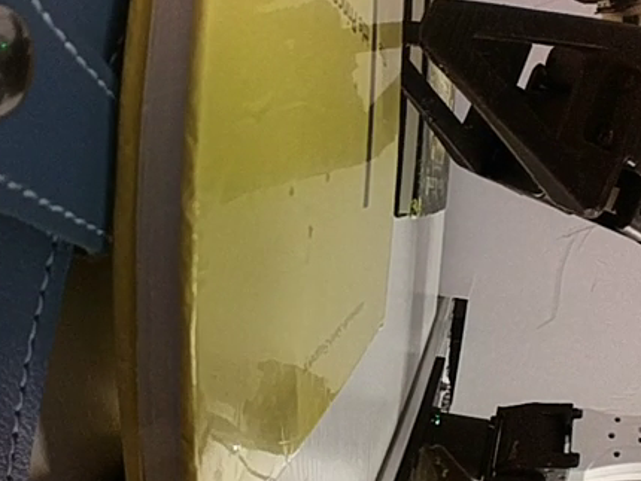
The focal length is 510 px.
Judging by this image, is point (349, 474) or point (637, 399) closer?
point (349, 474)

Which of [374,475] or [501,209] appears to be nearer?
[374,475]

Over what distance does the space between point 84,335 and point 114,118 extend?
37 mm

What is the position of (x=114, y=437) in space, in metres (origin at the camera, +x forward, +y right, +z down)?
(0.084, -0.038, 0.037)

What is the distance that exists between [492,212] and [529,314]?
0.143 m

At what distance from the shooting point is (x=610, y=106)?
147 millimetres

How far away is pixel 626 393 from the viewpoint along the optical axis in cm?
56.9

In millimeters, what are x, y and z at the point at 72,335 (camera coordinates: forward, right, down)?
(73, -39, 16)

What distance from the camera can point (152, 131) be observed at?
0.060 meters

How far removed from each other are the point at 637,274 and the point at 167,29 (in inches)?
23.34

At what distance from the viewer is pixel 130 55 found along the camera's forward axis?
0.058 meters

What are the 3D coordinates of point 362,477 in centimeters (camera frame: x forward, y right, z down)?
(31.8, 3.0, 16.0)

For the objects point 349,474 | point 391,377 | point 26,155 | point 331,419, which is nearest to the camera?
point 26,155

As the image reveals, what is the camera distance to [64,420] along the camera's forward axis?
72 millimetres

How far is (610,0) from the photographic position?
0.571ft

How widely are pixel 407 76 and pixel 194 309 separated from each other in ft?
0.566

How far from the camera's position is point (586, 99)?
0.490 feet

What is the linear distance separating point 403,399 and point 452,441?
0.065 m

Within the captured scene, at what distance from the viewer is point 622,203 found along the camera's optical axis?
6.16 inches

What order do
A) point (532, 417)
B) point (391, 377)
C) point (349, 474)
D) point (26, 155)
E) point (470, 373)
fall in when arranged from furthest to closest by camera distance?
point (470, 373)
point (532, 417)
point (391, 377)
point (349, 474)
point (26, 155)

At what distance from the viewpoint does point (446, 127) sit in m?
0.217

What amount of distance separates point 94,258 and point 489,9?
0.136 meters

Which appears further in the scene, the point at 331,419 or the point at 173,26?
the point at 331,419
